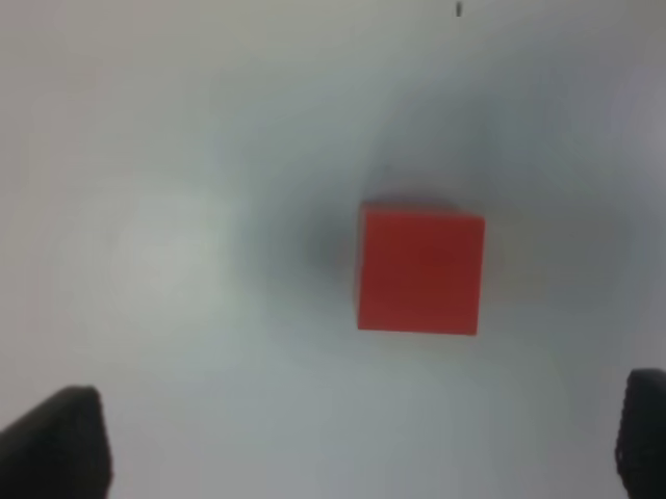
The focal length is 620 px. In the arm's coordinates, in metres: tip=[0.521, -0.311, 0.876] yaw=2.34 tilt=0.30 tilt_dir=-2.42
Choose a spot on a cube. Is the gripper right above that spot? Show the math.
Cube: pixel (421, 269)
Going straight down, the gripper lands at: (338, 308)
Offset right in the image: about 0.026 m
Offset up in the image: about 0.018 m
Image right, in the arm's axes = (cos(yaw), sin(yaw)) = (cos(2.34), sin(2.34)) = (-0.696, 0.718)
Image up, in the arm's axes = (-sin(yaw), cos(yaw)) = (-0.718, -0.696)
Move = offset right * image right + offset up * image up = 0.026 * (-0.696, 0.718) + 0.018 * (-0.718, -0.696) = (-0.031, 0.006) m
New position = tip + move = (0.521, -0.311) + (-0.031, 0.006) = (0.490, -0.305) m
Distance to move = sqrt((-0.031)^2 + 0.006^2) = 0.032 m
Lined up (within 0.02 m)? 0.032 >= 0.02, so no
